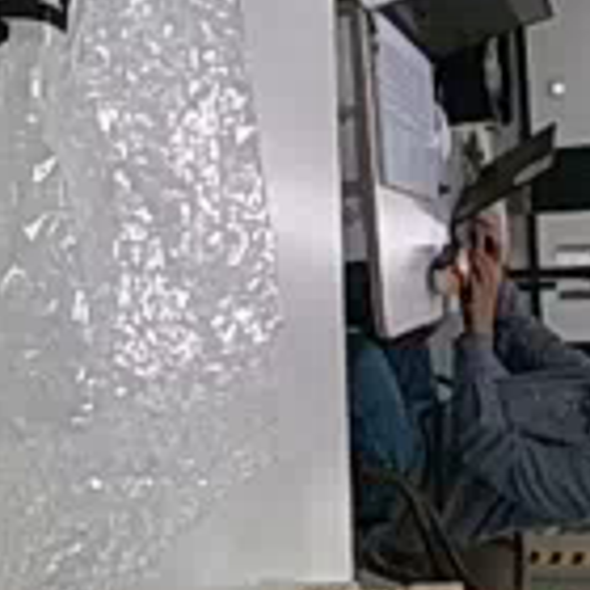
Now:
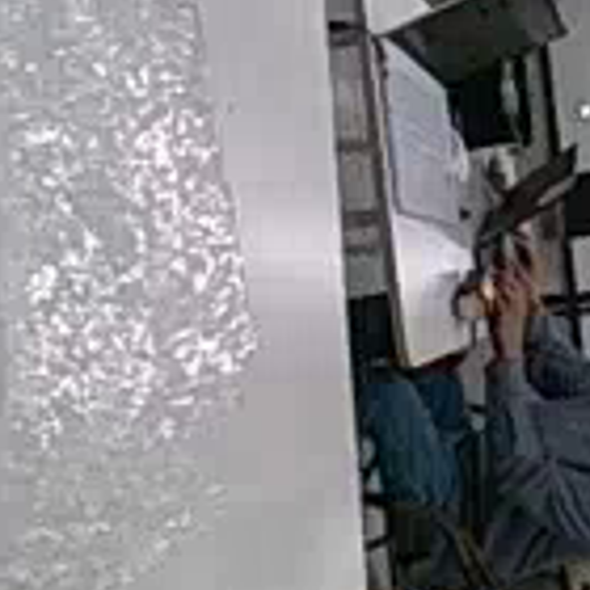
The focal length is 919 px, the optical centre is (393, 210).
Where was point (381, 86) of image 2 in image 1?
[371, 59]
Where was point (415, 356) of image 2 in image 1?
[391, 326]
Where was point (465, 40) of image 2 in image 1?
[455, 18]
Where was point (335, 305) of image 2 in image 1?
[334, 276]
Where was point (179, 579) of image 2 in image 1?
[193, 533]
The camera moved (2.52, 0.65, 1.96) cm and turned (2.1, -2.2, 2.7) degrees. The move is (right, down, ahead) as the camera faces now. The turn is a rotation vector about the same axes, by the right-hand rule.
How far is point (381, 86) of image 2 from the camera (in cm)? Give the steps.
Same point in image 1: (371, 59)
Lens distortion: small
Without the rotation = (371, 59) rotated by (-2.1, 2.2, -2.7) degrees = (400, 94)
Shift in x = 400 - 381 = 19 px
Pixels from centre = 400 - 393 = 7 px
Depth = (focal length * move right - pixels from centre * move ahead) / shift = (919 * 2.52 - 7 * 1.96) / 19 = (2315.88 - 13.72) / 19 = 2302.16 / 19 = 121.2 cm
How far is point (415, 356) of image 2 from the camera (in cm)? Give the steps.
Same point in image 1: (391, 326)
Lens distortion: small
Without the rotation = (391, 326) rotated by (-2.1, 2.2, -2.7) degrees = (433, 360)
Shift in x = 433 - 415 = 18 px
Pixels from centre = 433 - 393 = 40 px
Depth = (focal length * move right - pixels from centre * move ahead) / shift = (919 * 2.52 - 40 * 1.96) / 18 = (2315.88 - 78.4) / 18 = 2237.48 / 18 = 124.3 cm
